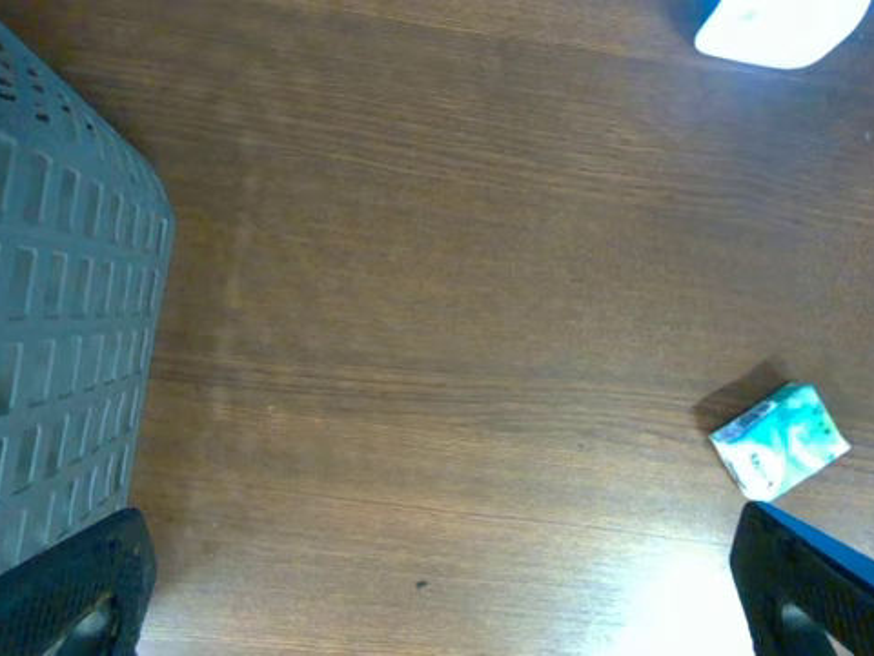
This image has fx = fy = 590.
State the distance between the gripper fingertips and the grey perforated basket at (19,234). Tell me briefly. Around 208 mm to the grey perforated basket.
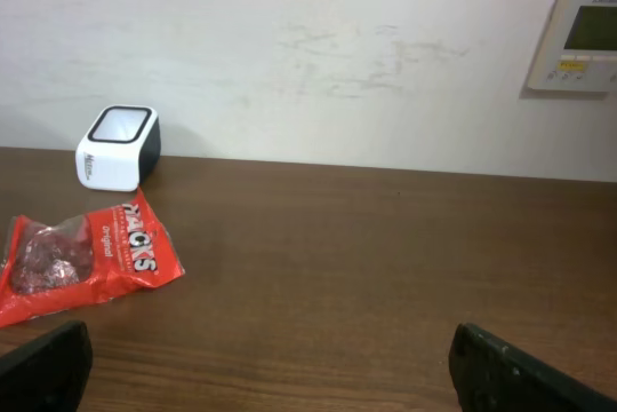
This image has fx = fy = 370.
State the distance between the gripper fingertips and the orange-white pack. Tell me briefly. Around 295 mm to the orange-white pack.
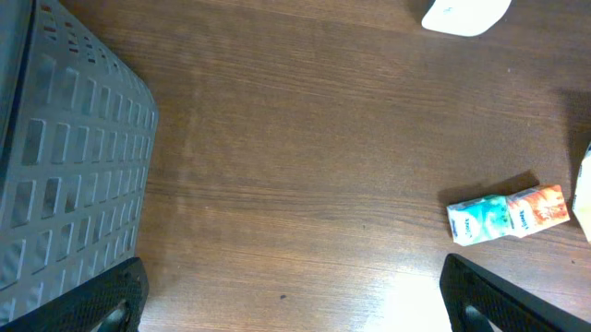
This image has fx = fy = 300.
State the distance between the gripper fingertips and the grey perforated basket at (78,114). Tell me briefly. Around 208 mm to the grey perforated basket.
